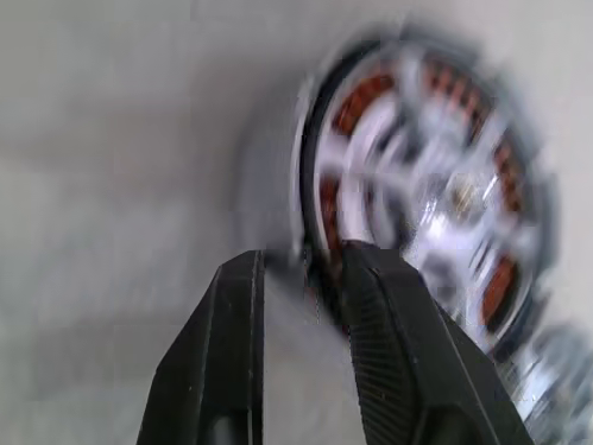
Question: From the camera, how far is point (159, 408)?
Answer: Approx. 2 inches

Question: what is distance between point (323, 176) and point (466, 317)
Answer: Approx. 2 inches

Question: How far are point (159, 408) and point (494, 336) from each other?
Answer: Approx. 4 inches

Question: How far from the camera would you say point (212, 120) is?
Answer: Approx. 5 inches

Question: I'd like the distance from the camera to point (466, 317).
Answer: Approx. 5 inches

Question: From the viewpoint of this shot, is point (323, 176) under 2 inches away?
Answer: Nope

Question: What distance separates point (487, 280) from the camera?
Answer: Approx. 5 inches

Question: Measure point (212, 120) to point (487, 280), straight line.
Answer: Approx. 3 inches

